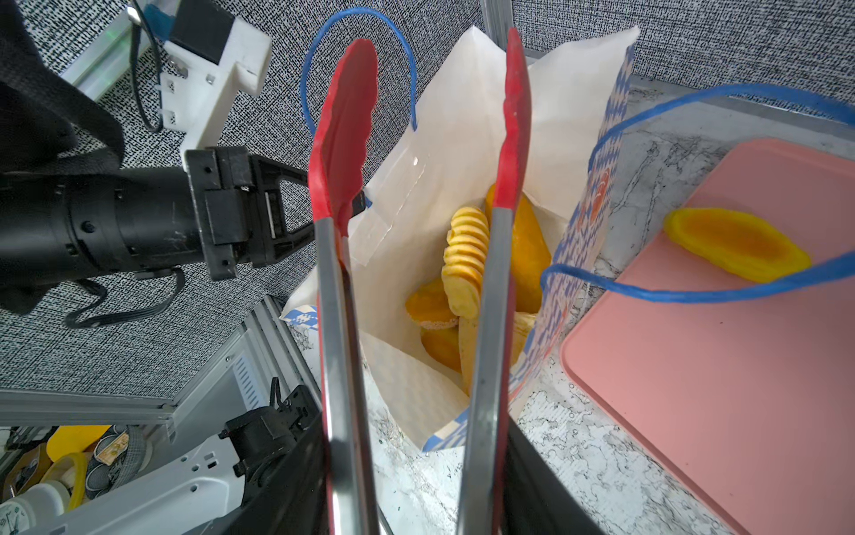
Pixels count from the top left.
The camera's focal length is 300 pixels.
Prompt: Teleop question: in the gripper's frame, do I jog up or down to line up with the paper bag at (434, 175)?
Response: up

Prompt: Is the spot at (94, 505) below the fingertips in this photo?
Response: yes

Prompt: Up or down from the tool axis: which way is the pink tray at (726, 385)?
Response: down

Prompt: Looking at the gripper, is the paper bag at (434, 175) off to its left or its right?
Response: right

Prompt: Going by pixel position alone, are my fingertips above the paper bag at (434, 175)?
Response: no

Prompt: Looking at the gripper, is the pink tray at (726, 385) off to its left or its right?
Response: right

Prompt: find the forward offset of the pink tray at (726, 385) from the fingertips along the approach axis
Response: ~15.5 cm

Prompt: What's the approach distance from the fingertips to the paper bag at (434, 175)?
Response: ~23.5 cm

